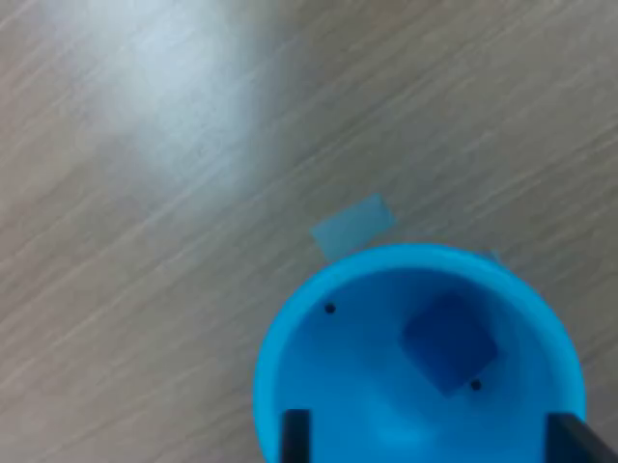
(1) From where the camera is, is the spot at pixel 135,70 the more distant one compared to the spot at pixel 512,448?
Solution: yes
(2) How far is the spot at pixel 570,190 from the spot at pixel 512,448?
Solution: roughly 104 millimeters
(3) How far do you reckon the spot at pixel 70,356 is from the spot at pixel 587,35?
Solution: 260 millimeters or so.
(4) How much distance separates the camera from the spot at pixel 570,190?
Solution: The camera is 241 millimeters from the spot at pixel 570,190.
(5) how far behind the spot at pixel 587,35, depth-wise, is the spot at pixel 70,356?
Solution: Depth difference is 37 millimeters.
